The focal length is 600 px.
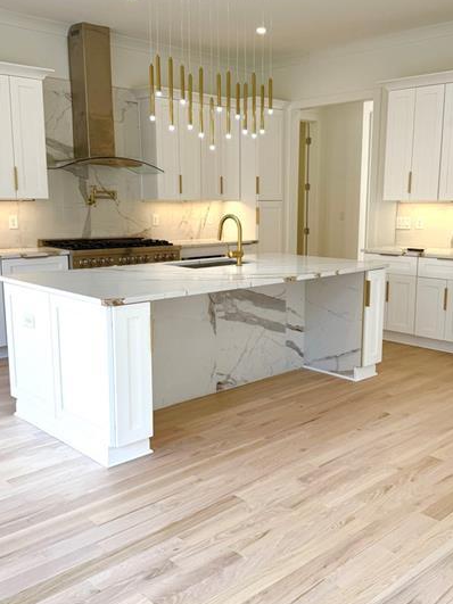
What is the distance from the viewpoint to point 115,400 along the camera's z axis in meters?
2.97

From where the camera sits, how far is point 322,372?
4636mm

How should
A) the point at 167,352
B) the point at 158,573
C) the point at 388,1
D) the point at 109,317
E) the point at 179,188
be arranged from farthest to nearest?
the point at 179,188, the point at 388,1, the point at 167,352, the point at 109,317, the point at 158,573

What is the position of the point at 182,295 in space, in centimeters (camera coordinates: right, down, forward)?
(-23, -4, 311)

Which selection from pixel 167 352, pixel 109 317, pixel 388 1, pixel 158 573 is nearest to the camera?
pixel 158 573

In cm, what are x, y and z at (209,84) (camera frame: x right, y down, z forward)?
(-19, -255, 700)

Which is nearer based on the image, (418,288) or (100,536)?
(100,536)

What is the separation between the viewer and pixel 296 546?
2338 millimetres

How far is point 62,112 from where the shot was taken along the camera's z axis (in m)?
5.76

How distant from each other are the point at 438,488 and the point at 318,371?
1947 millimetres

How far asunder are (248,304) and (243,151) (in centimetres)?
316

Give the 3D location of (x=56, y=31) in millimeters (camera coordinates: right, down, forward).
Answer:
(-1583, -2528, 5644)

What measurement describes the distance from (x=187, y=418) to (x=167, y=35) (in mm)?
4190

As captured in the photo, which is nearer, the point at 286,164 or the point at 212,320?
the point at 212,320

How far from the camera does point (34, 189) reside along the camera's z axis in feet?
17.5

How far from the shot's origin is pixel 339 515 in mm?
2556

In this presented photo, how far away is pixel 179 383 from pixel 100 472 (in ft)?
3.45

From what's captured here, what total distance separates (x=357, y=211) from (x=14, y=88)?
4.53 meters

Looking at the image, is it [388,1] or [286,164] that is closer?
[388,1]

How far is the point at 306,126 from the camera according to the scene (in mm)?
8255

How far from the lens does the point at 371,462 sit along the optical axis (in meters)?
3.07

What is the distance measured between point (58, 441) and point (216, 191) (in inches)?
156

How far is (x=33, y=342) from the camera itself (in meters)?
3.49
